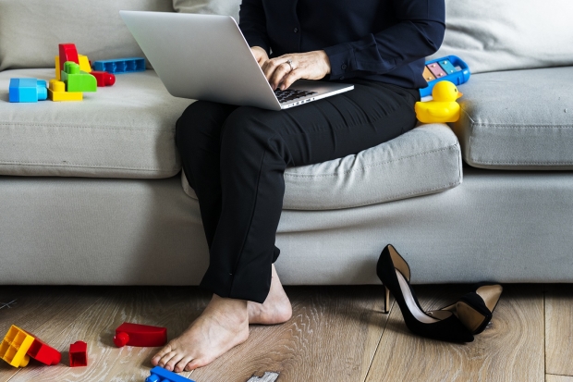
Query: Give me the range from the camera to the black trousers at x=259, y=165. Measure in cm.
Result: 215.2 centimeters.
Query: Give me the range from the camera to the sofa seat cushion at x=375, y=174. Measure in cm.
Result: 227.0 centimeters.
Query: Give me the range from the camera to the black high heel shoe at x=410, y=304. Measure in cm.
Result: 228.1 centimeters.
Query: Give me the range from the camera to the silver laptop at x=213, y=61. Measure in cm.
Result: 215.5 centimeters.
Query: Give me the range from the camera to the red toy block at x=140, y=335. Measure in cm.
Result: 223.3 centimeters.
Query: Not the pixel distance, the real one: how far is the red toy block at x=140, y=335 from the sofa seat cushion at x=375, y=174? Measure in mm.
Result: 627 millimeters.
